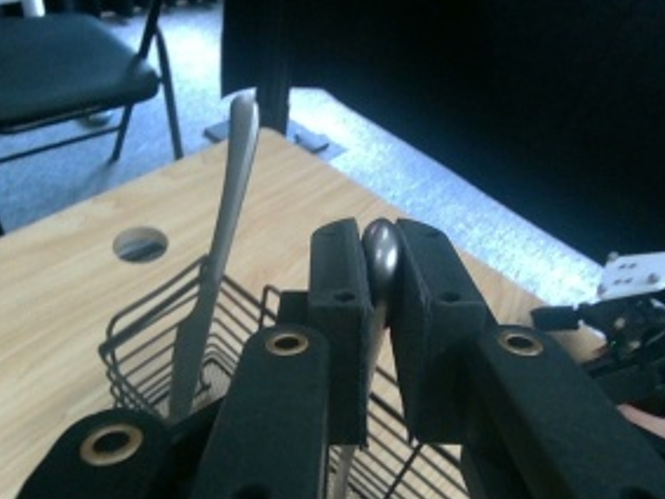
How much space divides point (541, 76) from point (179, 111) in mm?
1151

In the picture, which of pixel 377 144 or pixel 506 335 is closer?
pixel 506 335

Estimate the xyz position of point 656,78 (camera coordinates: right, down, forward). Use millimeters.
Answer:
(657, -346, 1032)

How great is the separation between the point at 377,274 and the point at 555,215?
1358 mm

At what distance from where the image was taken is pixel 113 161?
4.858 feet

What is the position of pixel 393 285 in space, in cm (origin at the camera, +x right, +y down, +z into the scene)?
(1.2, 0.7, 9.7)

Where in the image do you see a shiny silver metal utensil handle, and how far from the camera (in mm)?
(229, 236), 290 mm

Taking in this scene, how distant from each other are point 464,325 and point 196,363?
0.824 ft

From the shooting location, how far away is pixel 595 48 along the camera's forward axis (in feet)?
3.559

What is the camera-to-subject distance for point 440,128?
4.768 feet

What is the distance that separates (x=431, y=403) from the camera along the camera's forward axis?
81 mm

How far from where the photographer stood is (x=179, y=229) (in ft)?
1.653

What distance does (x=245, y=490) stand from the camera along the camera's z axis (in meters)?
0.049

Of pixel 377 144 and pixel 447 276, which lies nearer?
pixel 447 276

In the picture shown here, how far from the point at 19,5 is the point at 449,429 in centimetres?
204.4

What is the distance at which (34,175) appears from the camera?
1.379 metres

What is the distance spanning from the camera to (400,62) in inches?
56.67

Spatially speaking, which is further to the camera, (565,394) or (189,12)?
(189,12)
